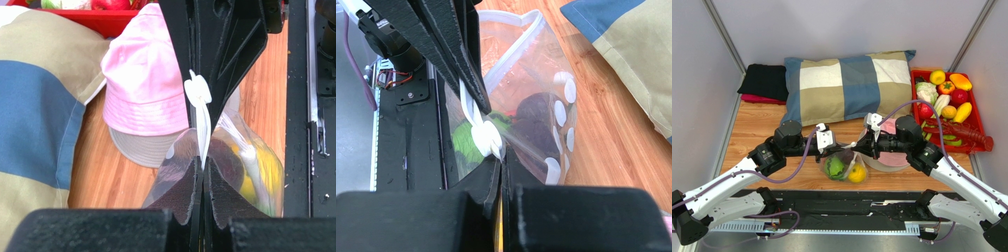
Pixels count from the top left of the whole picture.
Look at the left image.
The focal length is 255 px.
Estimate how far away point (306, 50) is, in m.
0.49
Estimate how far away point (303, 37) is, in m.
0.50
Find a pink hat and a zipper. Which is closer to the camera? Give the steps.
Pink hat: at (144, 89), depth ≈ 33.8 cm
Zipper: at (203, 121), depth ≈ 14.1 cm
Comparison: 14.1 < 33.8
Closer to the camera: zipper
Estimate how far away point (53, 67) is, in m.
0.40
